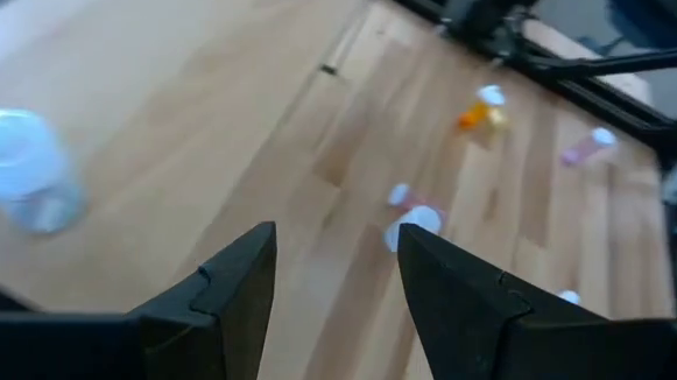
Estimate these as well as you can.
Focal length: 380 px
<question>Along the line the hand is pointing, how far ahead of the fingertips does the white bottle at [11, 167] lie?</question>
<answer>1.5 inches</answer>
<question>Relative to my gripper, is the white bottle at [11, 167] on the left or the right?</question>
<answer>left</answer>
